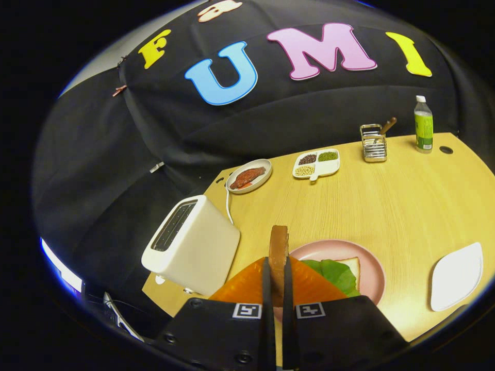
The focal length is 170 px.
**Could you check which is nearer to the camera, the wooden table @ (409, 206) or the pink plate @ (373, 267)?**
The pink plate.

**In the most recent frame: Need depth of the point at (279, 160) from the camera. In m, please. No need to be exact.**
0.67 meters.

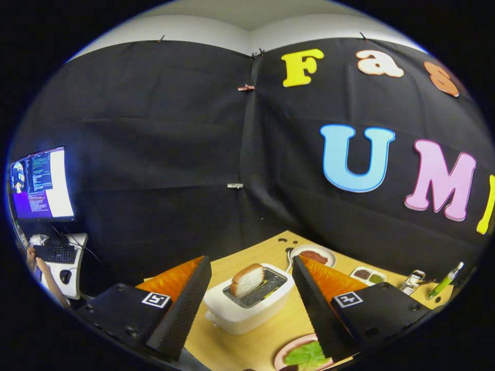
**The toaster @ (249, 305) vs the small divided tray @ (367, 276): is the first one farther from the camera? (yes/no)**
No.

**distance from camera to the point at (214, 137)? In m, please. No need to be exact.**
0.90 meters.

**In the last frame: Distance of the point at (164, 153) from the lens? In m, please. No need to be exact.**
0.74 meters.

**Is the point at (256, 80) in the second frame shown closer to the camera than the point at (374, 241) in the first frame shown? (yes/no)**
No.

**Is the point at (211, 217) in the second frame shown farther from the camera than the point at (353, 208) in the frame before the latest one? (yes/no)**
Yes.

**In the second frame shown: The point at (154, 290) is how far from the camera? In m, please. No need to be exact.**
0.07 meters.

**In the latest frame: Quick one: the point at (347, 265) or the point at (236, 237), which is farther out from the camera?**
The point at (236, 237).

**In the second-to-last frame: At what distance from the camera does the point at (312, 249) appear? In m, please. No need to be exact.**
0.26 meters.

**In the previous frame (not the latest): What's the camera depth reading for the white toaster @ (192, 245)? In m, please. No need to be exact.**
0.27 meters.

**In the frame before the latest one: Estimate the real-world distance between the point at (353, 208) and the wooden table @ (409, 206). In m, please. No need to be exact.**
0.13 meters.

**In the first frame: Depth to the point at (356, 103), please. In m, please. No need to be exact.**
0.45 meters.

